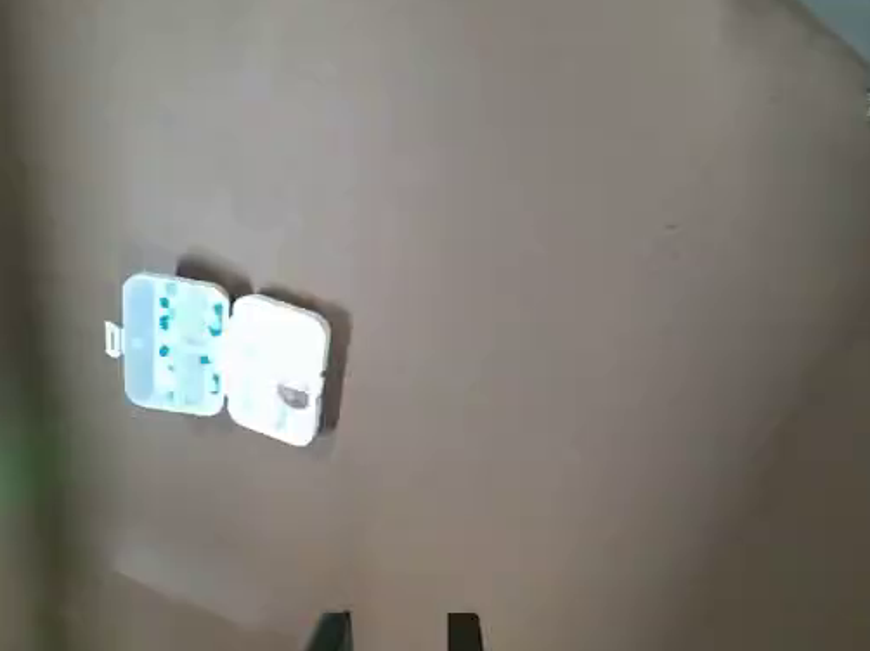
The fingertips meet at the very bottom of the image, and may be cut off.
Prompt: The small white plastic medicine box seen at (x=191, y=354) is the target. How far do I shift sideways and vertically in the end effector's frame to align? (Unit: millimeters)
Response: You'd move 185 millimeters to the left and 54 millimeters up.

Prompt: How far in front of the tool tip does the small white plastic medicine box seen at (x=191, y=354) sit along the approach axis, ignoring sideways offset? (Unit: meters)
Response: Around 0.372 meters forward.

